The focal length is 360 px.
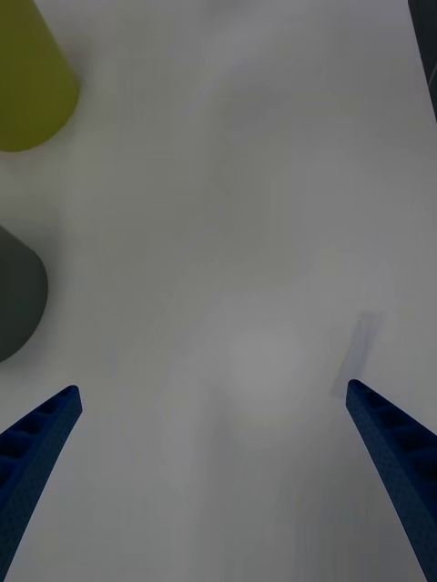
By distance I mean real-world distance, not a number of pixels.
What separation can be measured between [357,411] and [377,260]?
0.810 feet

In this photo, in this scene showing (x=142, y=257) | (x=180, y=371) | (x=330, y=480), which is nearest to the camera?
(x=330, y=480)

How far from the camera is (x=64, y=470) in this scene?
13.68 inches

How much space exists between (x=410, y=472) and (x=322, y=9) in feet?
1.840

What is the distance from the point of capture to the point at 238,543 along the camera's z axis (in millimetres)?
293

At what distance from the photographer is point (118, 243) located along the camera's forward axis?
0.420 meters

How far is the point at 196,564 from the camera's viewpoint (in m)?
0.296

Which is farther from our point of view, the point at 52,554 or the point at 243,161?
the point at 243,161

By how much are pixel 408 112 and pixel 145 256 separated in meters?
0.336

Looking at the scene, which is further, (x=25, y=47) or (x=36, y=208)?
(x=36, y=208)

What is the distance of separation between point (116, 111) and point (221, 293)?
1.003 feet

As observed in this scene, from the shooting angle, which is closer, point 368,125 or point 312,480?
point 312,480

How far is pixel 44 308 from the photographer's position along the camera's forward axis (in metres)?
0.412

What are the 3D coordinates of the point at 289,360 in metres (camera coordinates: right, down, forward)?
(0.068, 0.064, 0.339)

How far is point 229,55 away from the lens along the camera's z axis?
0.470 metres

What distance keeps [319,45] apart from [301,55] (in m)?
0.025

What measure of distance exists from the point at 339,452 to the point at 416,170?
29.3 cm

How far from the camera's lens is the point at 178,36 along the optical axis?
0.500 metres

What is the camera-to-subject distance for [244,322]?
360mm

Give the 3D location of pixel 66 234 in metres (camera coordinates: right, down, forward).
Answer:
(-0.186, -0.072, 0.438)

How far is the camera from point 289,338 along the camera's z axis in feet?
1.134

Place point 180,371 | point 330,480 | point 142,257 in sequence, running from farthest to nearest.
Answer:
point 142,257
point 180,371
point 330,480

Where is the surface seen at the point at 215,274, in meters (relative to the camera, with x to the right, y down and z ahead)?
(-0.002, -0.020, 0.382)
